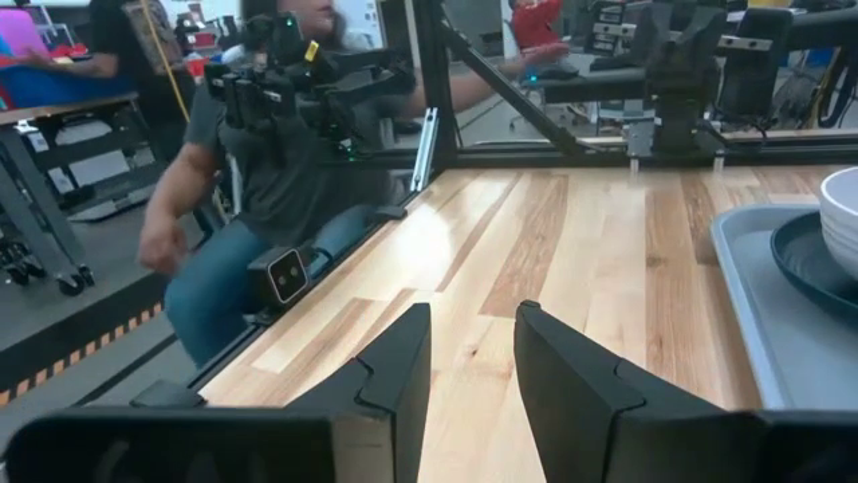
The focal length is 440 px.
[INFO] fingers to the dark navy round plate seen at 811,270 forward along the tool axis (centimeters): 21
[INFO] lateral correction for the dark navy round plate seen at 811,270 (centimeters): right 29
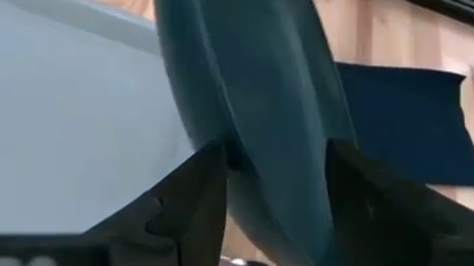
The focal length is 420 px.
[INFO] fingers to the tray seen at 8,131 forward along the tool axis (centimeters): 17
[INFO] lateral correction for the tray seen at 8,131 (centimeters): left 18
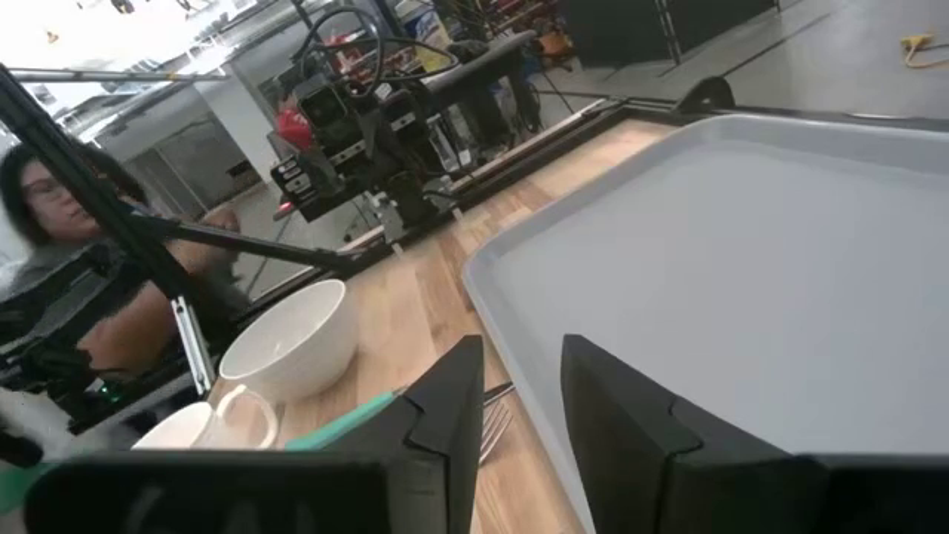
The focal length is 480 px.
[INFO] fingers to the tray seen at 746,267 forward along the tool axis (centimeters): 24
[INFO] lateral correction for the tray seen at 746,267 (centimeters): right 19
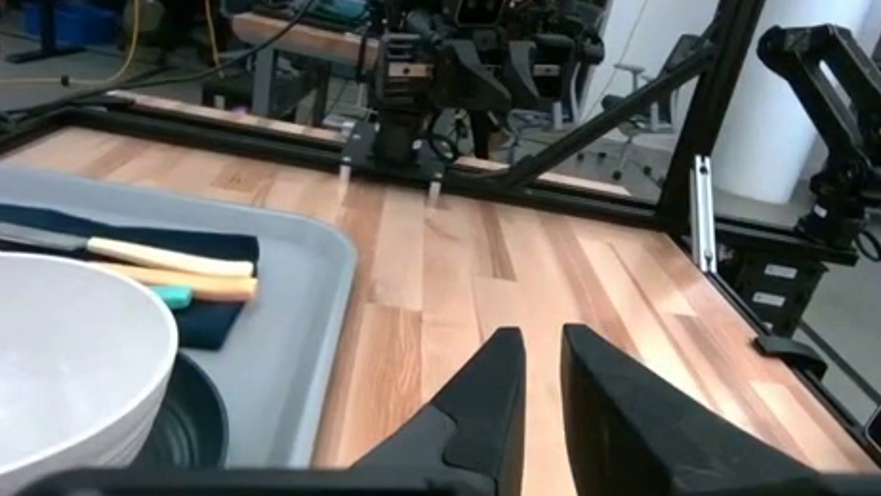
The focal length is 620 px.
[INFO] fingers to the tray seen at 269,371 forward along the tool axis (centimeters): 23
[INFO] lateral correction for the tray seen at 269,371 (centimeters): left 14
